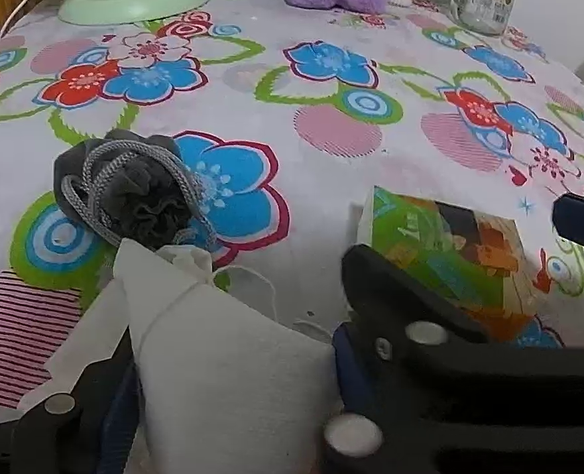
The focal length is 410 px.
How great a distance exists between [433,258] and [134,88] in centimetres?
21.4

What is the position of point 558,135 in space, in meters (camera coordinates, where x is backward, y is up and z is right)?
(-0.288, 0.082, 0.231)

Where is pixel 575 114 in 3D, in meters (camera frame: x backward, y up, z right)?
(-0.332, 0.120, 0.297)

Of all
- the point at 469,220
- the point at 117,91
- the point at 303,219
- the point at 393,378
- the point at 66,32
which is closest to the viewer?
the point at 393,378

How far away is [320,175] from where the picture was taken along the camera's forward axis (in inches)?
8.06

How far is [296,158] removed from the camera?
0.212 meters

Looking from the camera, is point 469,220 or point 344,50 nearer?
point 469,220

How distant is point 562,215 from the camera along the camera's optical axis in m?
0.146

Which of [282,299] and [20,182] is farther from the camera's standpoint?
[20,182]

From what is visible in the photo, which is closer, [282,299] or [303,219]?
[282,299]

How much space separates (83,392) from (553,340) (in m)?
0.183

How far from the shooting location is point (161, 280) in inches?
4.34

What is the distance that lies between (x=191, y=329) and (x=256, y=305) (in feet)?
0.179

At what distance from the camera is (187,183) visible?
0.137m

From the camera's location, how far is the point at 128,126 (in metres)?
0.215

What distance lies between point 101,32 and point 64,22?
69mm

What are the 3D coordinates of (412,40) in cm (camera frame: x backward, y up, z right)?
(-37.2, 19.8, 12.9)

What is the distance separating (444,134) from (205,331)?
0.215 m

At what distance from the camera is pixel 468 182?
0.219 metres

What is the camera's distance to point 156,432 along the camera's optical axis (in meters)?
0.082

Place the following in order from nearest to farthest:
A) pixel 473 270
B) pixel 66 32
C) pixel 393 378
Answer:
1. pixel 393 378
2. pixel 473 270
3. pixel 66 32

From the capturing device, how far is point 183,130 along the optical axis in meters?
0.218

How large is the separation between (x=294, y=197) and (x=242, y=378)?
113 millimetres
